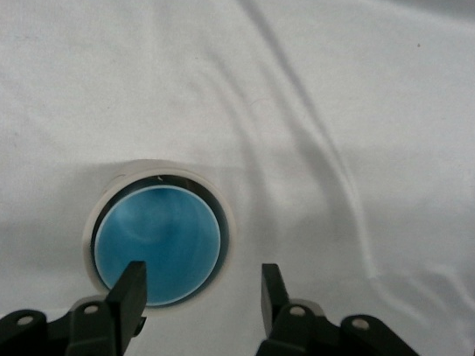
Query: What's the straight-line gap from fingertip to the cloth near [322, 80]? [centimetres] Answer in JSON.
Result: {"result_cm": 23.7}
